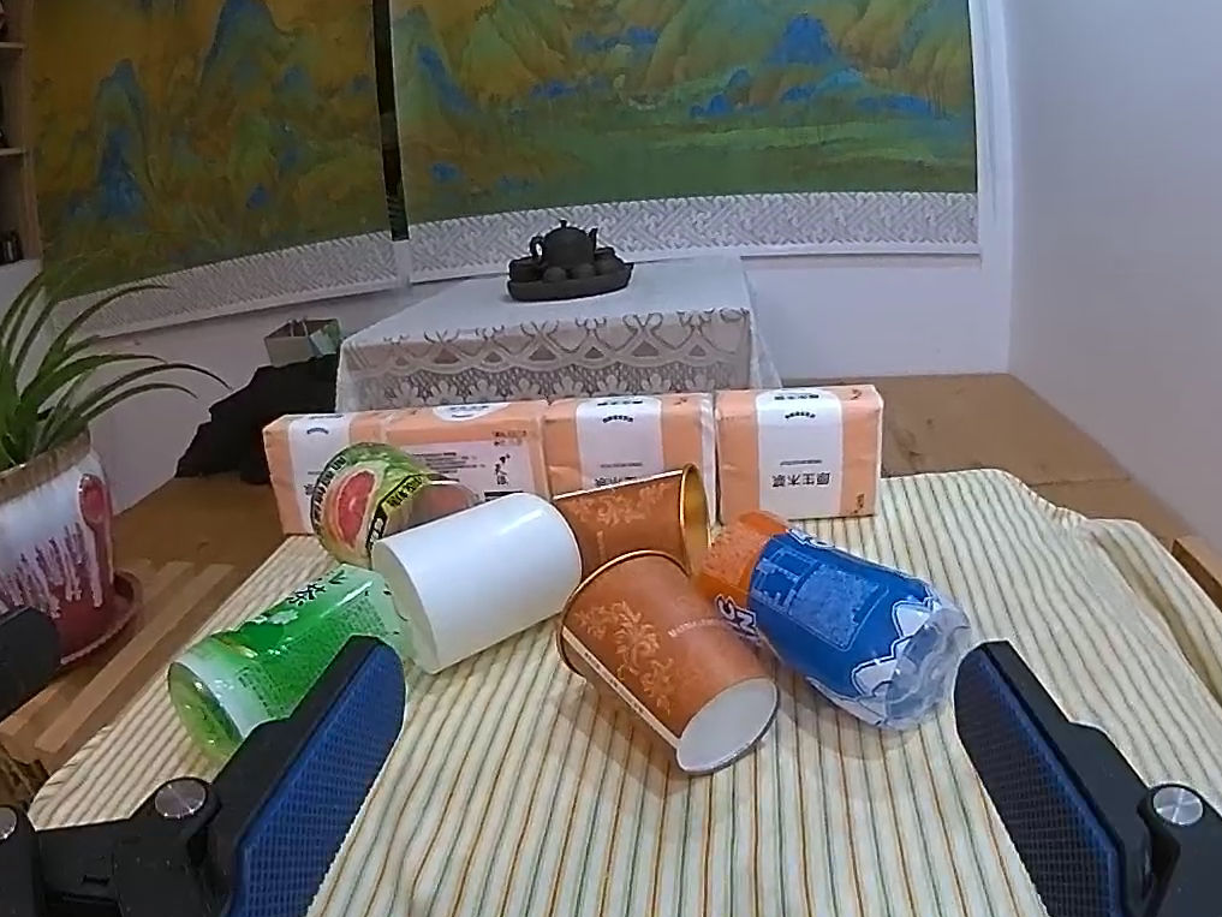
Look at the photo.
Input: If you measured the orange paper cup at pixel (636, 627) with a tape, what would you get along its longest side? Roughly is fine. Reply in plain English.
Output: Around 10 centimetres, longest side.
Input: Tell me how wide the white cup at pixel (482, 573) is. Roughly is fine. Reply in plain English.
Output: About 7 centimetres.
Input: Is the orange paper cup at pixel (636, 627) small enough across to fit a 7 centimetres opening? Answer yes or no.
Output: yes
Input: How much distance separates the camera from the green plastic bottle? Roughly is fine. Reply in plain English.
Output: It's 27 centimetres away.
